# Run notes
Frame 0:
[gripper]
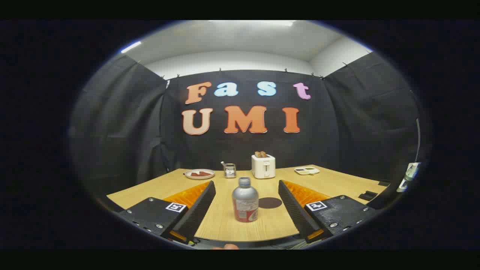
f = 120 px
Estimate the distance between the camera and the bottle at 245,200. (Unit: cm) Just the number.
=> 24.9
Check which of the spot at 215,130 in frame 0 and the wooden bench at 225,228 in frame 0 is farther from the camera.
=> spot at 215,130 in frame 0
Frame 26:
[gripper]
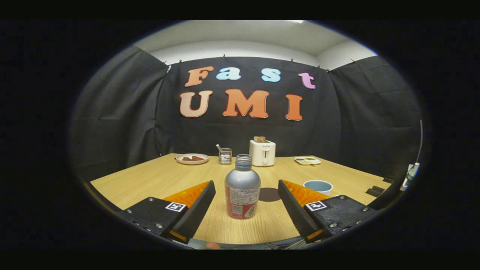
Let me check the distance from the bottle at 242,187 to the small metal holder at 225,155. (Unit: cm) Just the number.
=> 46.3
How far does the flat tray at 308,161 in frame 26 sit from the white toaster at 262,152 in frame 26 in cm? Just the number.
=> 30.4
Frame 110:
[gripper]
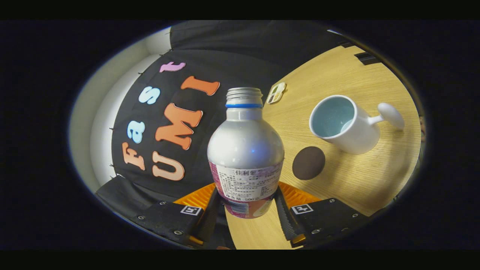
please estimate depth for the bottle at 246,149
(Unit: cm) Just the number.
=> 7.8
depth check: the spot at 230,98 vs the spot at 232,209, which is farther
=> spot at 232,209
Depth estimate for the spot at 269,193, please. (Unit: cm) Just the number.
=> 9.9
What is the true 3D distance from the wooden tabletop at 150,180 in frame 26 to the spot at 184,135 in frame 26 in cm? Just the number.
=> 52.0
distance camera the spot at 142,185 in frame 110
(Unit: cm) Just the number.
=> 65.6
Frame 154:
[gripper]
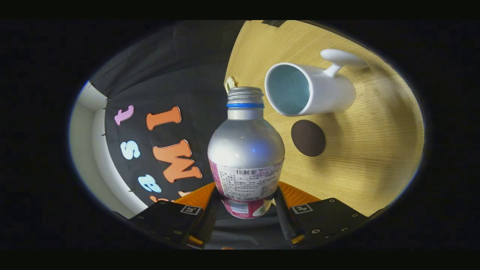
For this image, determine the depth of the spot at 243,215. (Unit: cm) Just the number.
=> 11.0
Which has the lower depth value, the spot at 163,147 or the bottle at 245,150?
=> bottle at 245,150
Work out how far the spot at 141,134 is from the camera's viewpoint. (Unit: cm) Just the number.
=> 56.0
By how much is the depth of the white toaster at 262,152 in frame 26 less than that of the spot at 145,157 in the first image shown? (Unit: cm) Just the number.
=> 14.3
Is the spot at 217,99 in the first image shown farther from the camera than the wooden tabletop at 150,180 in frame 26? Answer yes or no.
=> yes
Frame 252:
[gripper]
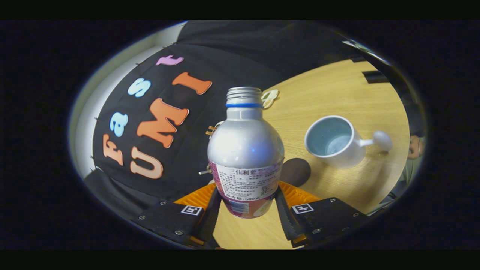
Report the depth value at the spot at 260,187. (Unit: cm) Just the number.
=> 8.6
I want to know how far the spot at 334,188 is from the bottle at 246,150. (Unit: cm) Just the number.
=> 18.3
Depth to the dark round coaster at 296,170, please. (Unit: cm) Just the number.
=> 23.5
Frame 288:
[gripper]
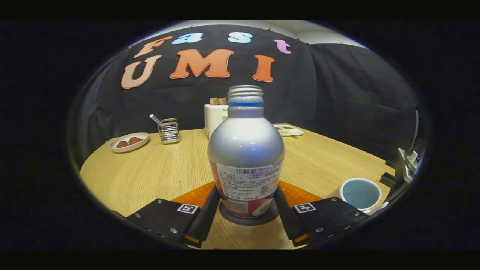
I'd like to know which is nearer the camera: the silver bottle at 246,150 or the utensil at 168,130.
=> silver bottle
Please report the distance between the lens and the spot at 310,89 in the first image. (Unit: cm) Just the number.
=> 89.4
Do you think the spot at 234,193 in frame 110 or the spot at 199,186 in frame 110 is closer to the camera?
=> spot at 234,193 in frame 110
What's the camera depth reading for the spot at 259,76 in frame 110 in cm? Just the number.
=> 67.4
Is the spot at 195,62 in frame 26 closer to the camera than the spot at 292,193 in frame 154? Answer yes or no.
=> no
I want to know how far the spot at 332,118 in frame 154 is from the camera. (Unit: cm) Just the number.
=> 13.7
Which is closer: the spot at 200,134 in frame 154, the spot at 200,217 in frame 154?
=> spot at 200,217 in frame 154
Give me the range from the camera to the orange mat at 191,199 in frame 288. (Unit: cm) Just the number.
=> 8.8
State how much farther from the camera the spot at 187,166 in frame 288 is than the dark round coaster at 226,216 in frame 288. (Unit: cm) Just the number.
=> 11.6
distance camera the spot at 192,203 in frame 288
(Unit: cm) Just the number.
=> 7.9
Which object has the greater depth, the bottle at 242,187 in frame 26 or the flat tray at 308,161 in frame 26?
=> flat tray
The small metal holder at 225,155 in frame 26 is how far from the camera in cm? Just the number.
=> 63.8
